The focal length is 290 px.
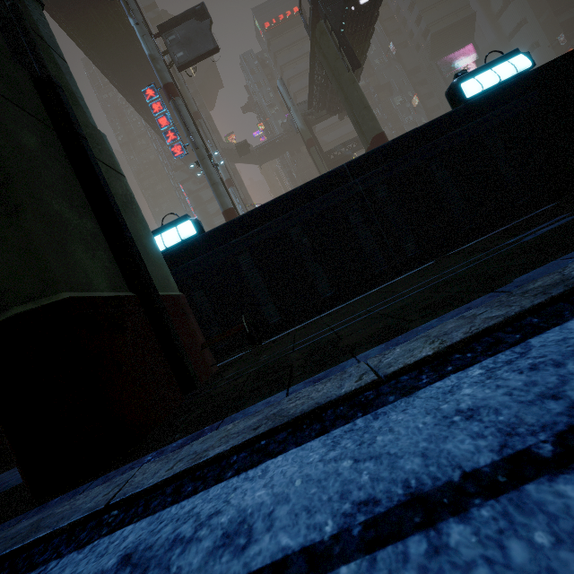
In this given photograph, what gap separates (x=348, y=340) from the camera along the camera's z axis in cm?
206

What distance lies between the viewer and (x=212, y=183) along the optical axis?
18.1 meters

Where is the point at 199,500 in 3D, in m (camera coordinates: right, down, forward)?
(-0.30, 0.74, 0.99)

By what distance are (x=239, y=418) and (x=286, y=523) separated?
0.91 m

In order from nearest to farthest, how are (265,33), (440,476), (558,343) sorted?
(440,476)
(558,343)
(265,33)

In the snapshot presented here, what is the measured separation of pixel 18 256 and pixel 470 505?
8.46 feet

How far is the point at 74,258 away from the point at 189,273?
91.0 inches

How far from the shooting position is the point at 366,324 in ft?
7.54

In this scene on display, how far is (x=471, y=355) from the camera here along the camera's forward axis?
107cm

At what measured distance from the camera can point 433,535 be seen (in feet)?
1.58

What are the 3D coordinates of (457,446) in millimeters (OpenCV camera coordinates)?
(384, 358, 645)

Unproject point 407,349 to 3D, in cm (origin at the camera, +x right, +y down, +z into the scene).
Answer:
(54, 28, 129)

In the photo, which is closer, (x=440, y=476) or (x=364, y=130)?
(x=440, y=476)

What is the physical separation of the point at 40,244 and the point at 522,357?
8.85 ft

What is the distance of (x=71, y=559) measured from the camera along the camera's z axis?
101 centimetres

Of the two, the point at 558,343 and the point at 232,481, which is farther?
the point at 232,481

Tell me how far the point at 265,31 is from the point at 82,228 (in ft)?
241

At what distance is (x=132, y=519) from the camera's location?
1079 mm

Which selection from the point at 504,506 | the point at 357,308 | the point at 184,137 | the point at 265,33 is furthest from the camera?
the point at 265,33

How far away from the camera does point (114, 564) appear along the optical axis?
0.81m

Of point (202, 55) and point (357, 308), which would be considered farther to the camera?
point (202, 55)

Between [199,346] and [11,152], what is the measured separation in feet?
8.01

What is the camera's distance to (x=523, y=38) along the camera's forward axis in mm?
65688
